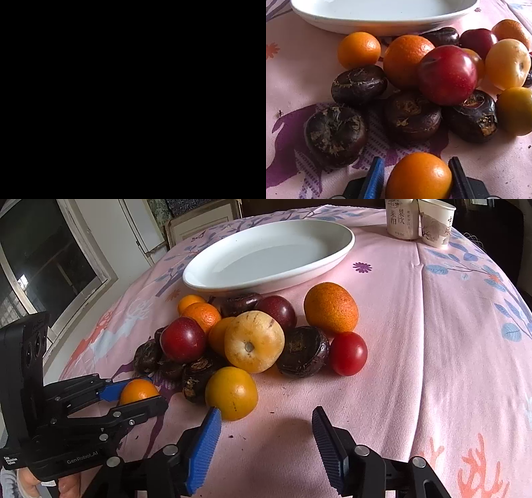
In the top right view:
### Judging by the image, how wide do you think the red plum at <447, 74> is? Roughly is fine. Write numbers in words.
four centimetres

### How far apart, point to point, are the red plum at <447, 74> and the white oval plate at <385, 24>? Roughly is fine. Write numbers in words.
nine centimetres

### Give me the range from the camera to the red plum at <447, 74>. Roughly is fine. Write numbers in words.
twelve centimetres

